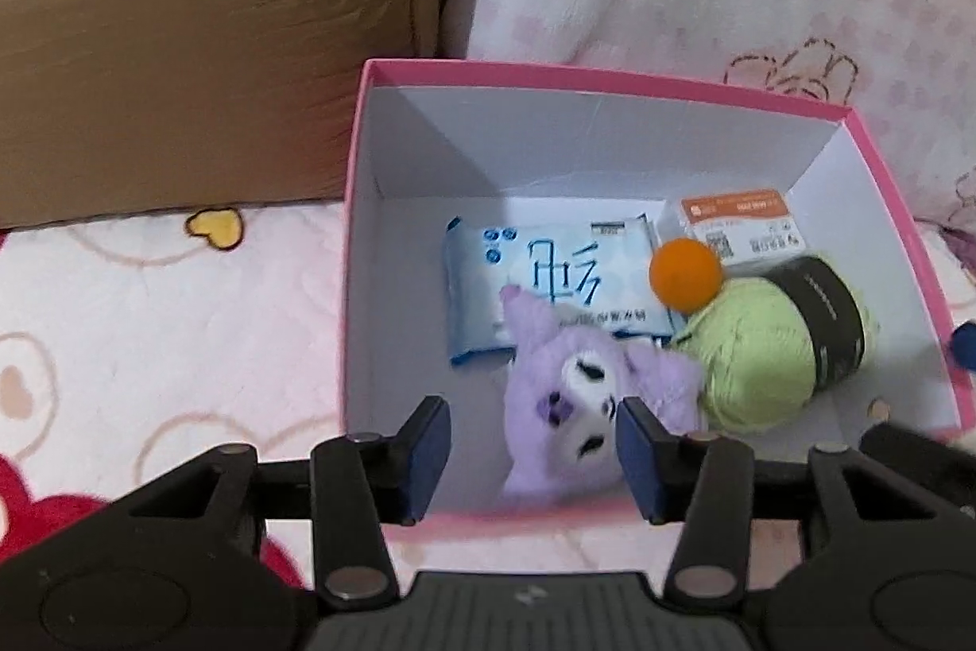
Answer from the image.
Prompt: Want the pink box at (911,250) farther from the image centre? Push it from which side, left or right?
Response: left

Prompt: Viewed from the camera, which direction does the green yarn ball at (760,358) move if it trades places with the purple plush toy: right or left?
Response: left

Prompt: Reading the objects left to right like words in a sentence, does the blue-and-white tissue pack come before or after the green yarn ball at (760,358)?
Response: before

